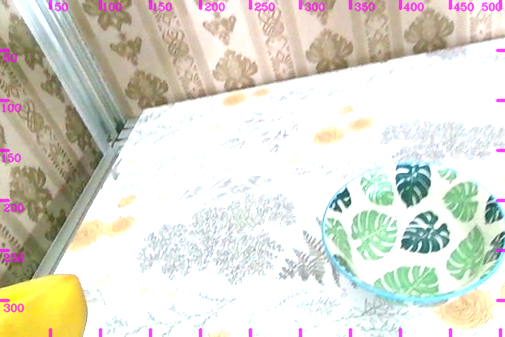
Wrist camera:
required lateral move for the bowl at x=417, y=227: right
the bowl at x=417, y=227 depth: 33.8 centimetres
